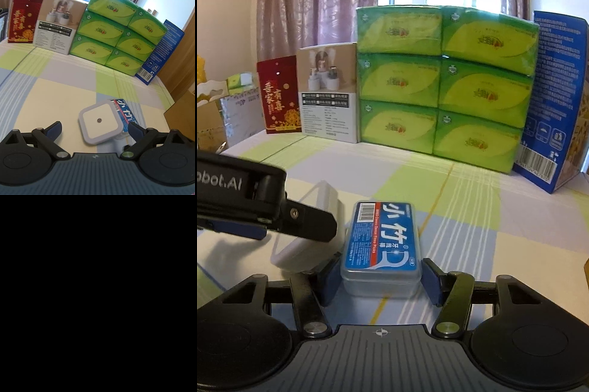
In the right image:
[INFO] lens-to-blue label at (382, 241) distance: 15.9cm
[INFO] distance between the point at (290, 38) and the blue label at (382, 241): 165.1cm
[INFO] the point at (238, 40) depth estimate: 115.7cm
[INFO] the point at (399, 245) camera range: 15.6cm
